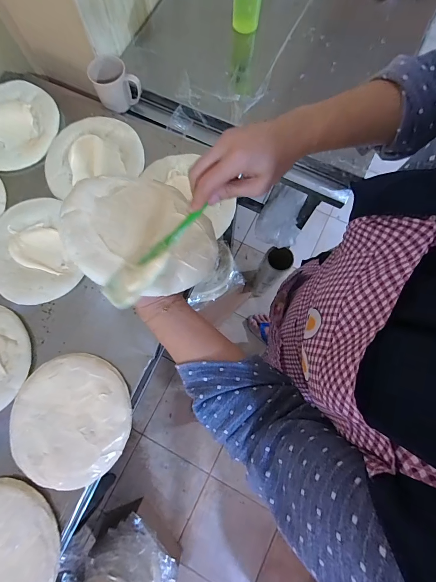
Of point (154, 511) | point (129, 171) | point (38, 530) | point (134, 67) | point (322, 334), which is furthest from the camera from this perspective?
point (154, 511)

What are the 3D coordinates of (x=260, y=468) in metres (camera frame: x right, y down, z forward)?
(0.038, 0.158, 0.287)

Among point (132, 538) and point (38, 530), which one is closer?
point (38, 530)

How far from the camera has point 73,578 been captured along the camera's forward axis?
2.579 ft

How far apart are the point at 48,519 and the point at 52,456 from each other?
87 mm

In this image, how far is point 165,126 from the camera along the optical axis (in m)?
0.68

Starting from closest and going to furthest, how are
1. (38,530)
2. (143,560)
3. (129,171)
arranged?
(38,530)
(129,171)
(143,560)

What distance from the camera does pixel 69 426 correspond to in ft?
1.65

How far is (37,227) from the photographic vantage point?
0.59m

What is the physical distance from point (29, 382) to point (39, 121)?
1.777 feet

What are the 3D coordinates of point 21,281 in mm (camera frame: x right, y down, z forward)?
(-368, -19, 560)

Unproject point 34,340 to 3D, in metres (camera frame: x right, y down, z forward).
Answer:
(-0.339, 0.089, 0.558)

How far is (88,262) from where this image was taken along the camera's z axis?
1.091ft

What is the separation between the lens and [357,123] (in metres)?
0.30

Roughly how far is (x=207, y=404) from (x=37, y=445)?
1.173 feet

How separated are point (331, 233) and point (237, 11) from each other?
84.7 cm

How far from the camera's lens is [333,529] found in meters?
0.20

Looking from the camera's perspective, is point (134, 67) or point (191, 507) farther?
point (191, 507)

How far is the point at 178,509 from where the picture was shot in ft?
4.04

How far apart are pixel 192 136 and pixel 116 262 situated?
464 millimetres

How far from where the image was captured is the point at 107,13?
601mm

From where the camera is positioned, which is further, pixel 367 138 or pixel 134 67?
pixel 134 67

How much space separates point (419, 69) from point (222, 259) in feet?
2.33
